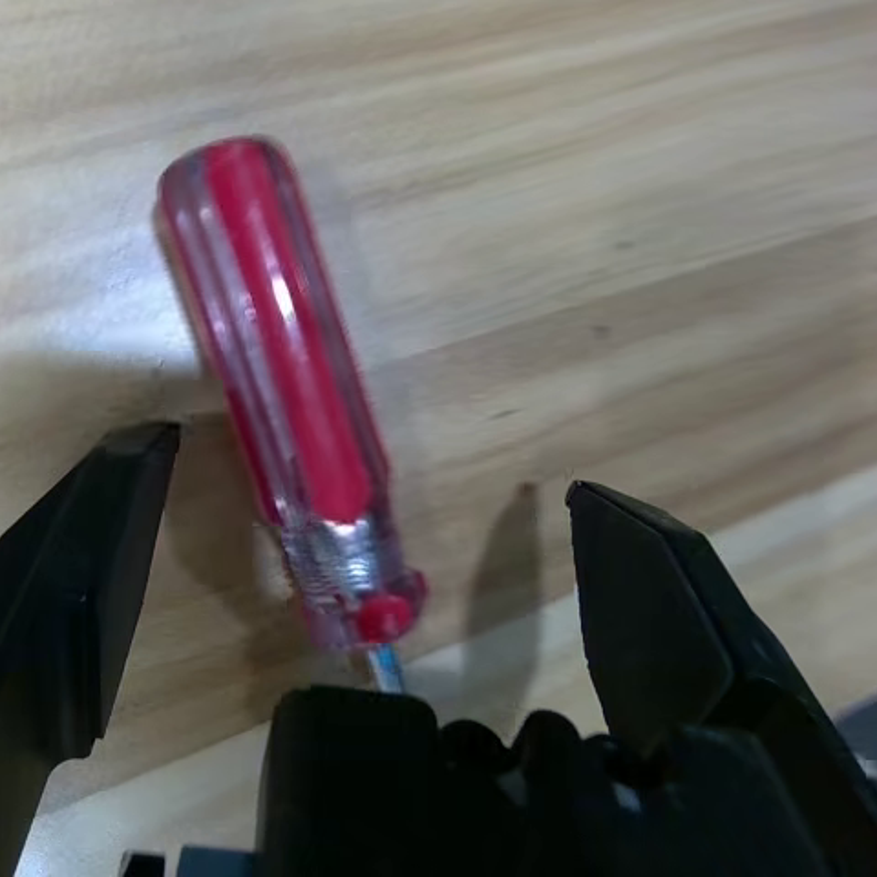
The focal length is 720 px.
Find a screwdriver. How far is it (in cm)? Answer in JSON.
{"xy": [264, 315], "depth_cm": 11.2}
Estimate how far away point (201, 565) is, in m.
0.129
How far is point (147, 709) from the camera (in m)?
0.126
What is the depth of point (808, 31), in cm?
16.4
